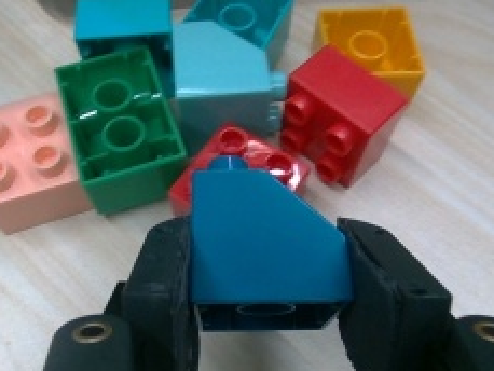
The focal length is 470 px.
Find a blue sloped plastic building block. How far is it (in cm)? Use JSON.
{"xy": [231, 91], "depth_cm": 14.0}
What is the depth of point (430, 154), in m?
0.167
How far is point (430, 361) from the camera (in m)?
0.071
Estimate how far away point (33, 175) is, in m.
0.142
